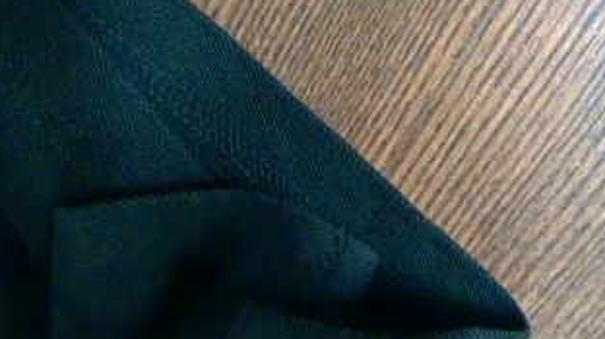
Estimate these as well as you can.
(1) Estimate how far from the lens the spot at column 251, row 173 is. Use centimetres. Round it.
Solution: The camera is 13cm from the spot at column 251, row 173.
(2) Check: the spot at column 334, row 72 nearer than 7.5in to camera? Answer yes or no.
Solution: yes
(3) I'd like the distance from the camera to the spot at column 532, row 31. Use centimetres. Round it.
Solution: Approximately 12cm.
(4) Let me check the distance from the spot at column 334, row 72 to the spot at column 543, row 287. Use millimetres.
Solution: It's about 65mm.
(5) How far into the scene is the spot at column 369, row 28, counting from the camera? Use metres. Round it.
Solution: The depth is 0.13m.
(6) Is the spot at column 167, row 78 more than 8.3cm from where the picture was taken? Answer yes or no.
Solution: yes
